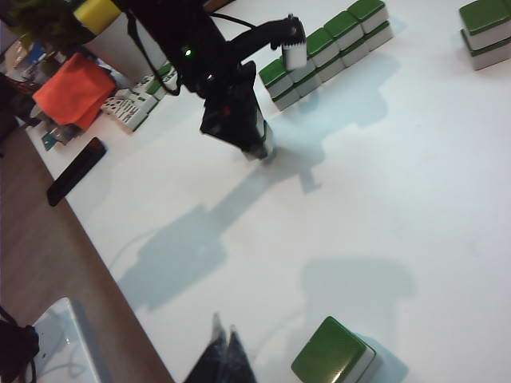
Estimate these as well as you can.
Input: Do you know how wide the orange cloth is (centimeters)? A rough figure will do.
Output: 16
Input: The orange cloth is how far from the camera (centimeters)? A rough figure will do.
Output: 84
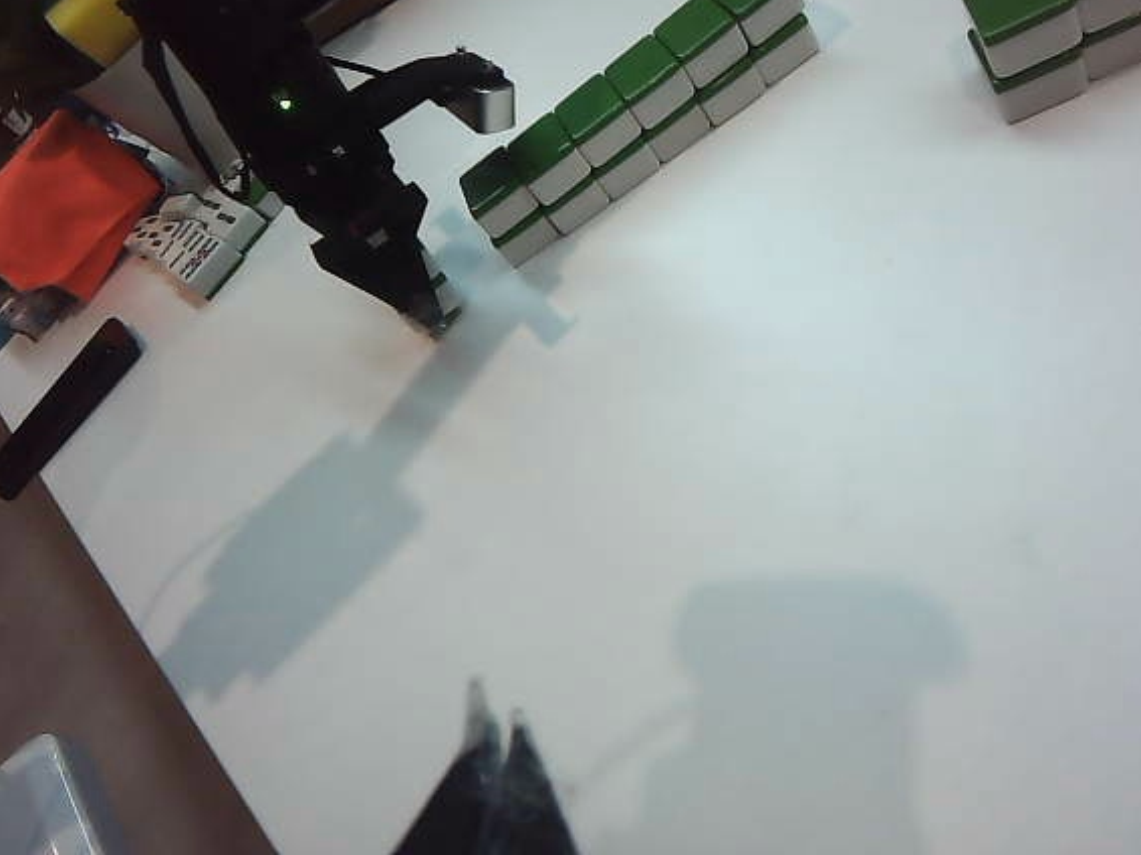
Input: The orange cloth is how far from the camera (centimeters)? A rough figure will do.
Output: 84
